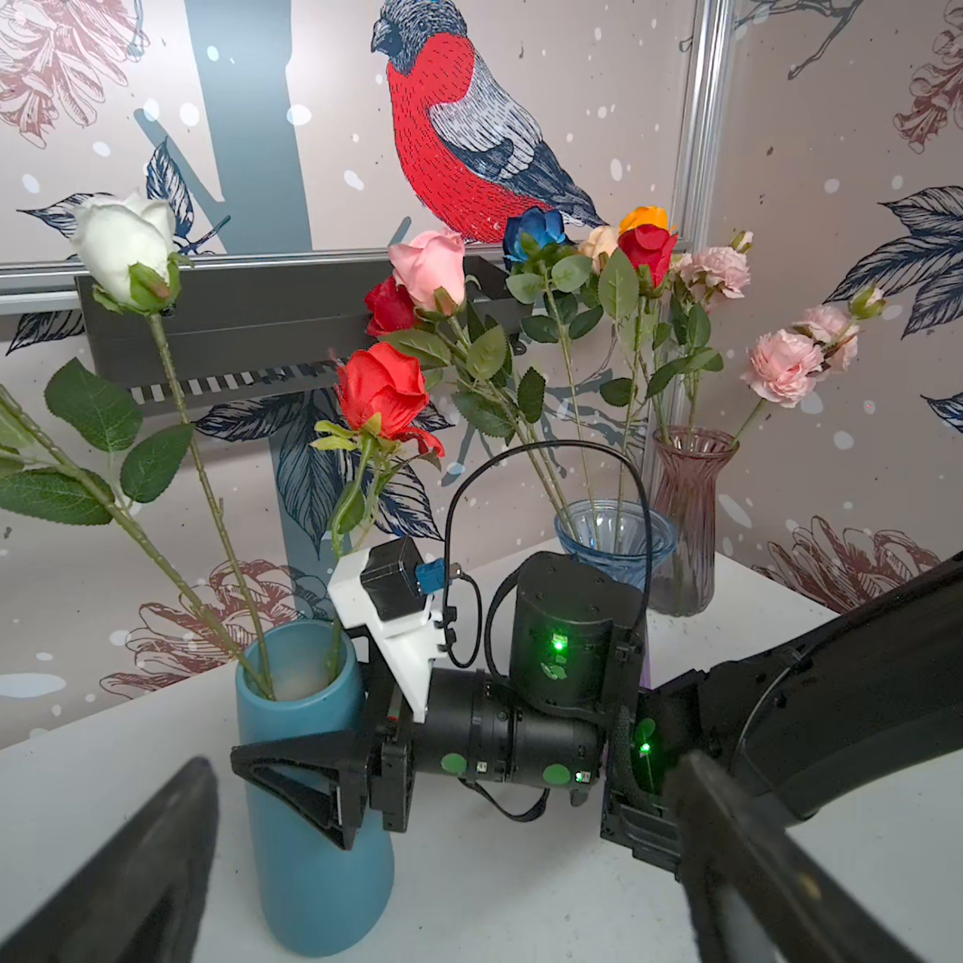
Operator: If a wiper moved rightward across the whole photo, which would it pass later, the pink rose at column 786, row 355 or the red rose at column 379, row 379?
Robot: The pink rose.
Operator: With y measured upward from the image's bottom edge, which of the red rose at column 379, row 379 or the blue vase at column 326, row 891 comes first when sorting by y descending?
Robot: The red rose.
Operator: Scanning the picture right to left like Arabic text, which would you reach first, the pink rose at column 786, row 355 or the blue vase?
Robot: The pink rose.
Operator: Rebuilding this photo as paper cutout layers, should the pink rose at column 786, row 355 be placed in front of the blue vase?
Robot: No.
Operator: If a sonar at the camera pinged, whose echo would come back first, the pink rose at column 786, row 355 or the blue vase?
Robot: The blue vase.
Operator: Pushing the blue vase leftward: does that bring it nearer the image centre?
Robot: No.
